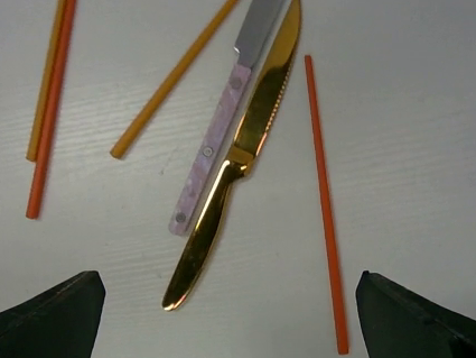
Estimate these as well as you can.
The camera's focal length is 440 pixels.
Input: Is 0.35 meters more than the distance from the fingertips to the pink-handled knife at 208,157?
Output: Yes
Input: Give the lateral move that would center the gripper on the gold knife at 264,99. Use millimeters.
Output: Maybe 23 millimeters right.
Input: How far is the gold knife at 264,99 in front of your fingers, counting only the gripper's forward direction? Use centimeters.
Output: About 15.5 centimeters along the axis.
